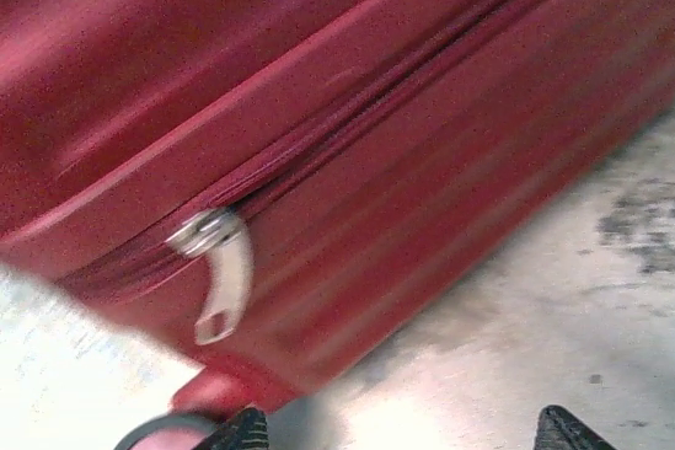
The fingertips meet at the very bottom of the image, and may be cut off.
- Image vertical correction to aim the jaws at the luggage at (255, 166): Up
- the luggage at (255, 166) left or right of hand: Left
- forward reach from the jaw tips to the luggage at (255, 166): 5.1 centimeters
